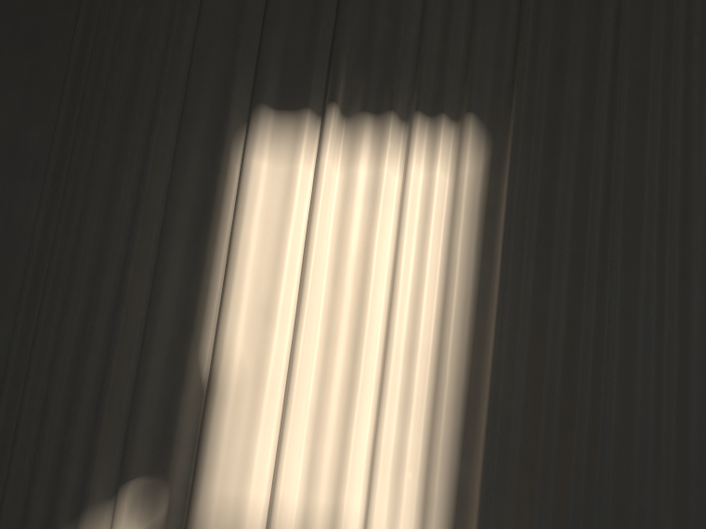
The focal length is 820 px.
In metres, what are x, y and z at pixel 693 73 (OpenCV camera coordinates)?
(2.42, -1.34, 5.97)

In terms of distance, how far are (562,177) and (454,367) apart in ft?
5.14

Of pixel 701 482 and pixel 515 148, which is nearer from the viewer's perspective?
pixel 701 482

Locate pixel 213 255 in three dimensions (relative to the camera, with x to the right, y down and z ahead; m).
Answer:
(-1.03, -0.05, 6.17)

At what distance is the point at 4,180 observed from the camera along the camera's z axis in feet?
22.1

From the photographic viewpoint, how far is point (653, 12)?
6166 millimetres

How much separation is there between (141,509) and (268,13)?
12.7 ft

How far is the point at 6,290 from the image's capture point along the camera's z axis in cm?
639

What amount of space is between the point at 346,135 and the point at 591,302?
221cm

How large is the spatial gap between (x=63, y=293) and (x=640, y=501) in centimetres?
442

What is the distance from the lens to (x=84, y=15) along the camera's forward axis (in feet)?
23.1

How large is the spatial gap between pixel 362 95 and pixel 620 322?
8.36 ft

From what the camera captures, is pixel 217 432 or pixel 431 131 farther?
pixel 431 131

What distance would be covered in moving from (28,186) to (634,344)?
4.70 m

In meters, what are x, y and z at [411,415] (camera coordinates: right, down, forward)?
(0.39, 1.02, 5.47)

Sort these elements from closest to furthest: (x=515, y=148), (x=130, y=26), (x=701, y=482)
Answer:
(x=701, y=482)
(x=515, y=148)
(x=130, y=26)

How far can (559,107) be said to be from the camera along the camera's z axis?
607 centimetres

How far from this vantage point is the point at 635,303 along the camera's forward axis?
5.46 metres

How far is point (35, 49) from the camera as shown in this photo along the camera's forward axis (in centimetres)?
708

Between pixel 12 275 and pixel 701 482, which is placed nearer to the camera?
pixel 701 482

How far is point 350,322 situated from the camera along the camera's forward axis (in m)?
5.82

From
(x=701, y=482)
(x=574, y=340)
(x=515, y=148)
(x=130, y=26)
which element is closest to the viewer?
(x=701, y=482)

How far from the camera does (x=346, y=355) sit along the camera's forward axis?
5741 millimetres
